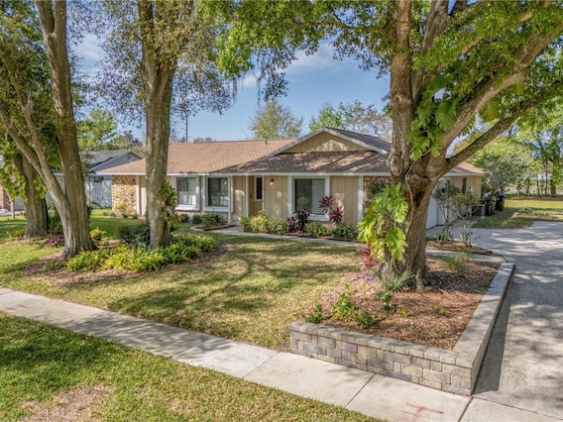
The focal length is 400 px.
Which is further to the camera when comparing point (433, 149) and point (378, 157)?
point (378, 157)

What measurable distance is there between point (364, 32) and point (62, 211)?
871cm

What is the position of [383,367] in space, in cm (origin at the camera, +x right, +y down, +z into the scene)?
(116, 179, 464)

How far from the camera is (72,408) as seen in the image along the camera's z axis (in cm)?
388

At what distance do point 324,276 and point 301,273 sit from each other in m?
0.58

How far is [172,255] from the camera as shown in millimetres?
10063

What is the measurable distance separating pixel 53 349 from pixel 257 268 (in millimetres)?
4871

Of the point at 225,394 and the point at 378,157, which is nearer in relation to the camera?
the point at 225,394

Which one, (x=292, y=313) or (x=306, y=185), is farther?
(x=306, y=185)

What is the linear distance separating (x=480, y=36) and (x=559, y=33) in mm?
1129

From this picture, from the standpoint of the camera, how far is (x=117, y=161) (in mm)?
31097

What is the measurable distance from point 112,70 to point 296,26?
5679 millimetres

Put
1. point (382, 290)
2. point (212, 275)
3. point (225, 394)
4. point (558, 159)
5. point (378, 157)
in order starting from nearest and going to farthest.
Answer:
point (225, 394)
point (382, 290)
point (212, 275)
point (378, 157)
point (558, 159)

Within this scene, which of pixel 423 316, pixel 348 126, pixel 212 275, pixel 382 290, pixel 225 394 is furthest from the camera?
pixel 348 126

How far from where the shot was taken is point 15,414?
380 centimetres

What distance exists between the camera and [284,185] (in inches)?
628

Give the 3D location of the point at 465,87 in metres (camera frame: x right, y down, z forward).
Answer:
(2.55, -1.71, 5.66)

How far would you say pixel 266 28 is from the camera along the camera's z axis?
22.0ft

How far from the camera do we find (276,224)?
15.2 meters

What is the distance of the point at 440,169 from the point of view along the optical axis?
21.5 ft

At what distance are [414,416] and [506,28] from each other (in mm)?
4568

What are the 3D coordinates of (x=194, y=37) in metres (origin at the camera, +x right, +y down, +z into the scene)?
(-1.89, -3.78, 8.70)

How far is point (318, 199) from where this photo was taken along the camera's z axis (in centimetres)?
1524
